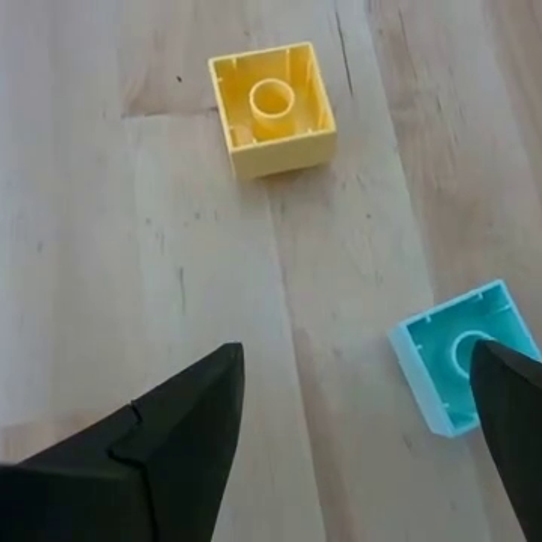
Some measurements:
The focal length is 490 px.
**Scanning the picture right to left like Arabic text, which would you reach first, the small yellow block seen at (268, 82) or the small teal block seen at (435, 337)?**
the small teal block

**To move the view from the small teal block seen at (435, 337) over to the small yellow block seen at (268, 82), should the frame pan right or left?**
left

**If paint floods the photo upward from the bottom, does the small teal block seen at (435, 337) stay clear of it longer than the small yellow block seen at (268, 82)?**
no

